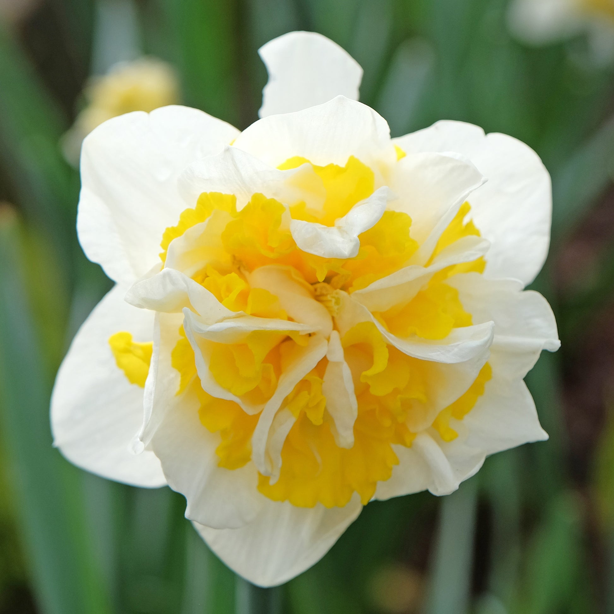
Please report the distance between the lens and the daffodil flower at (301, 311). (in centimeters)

I'd estimate 15.4 cm.

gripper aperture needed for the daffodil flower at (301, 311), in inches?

Best guess: 3.4 in.

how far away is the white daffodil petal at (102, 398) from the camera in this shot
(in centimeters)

17.4 cm.

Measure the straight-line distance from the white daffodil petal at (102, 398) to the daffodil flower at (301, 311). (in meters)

Somewhere around 0.043 m.

